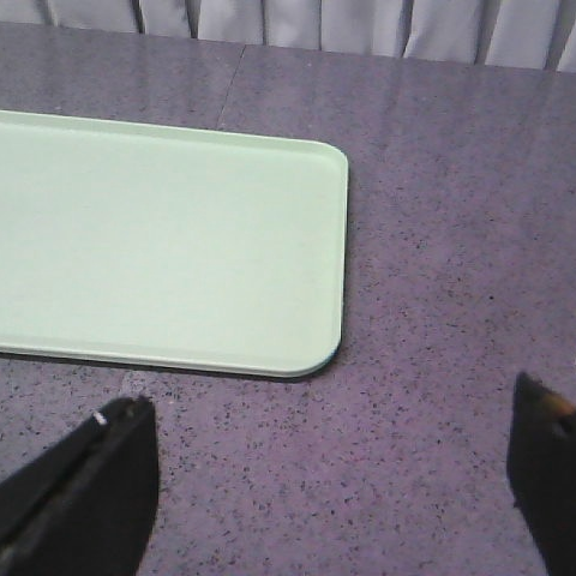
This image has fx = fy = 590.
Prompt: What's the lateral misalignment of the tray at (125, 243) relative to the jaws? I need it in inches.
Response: 5.7 to the left

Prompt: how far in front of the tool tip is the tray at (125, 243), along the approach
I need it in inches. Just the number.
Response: 12.3

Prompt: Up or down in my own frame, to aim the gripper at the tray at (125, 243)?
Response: down

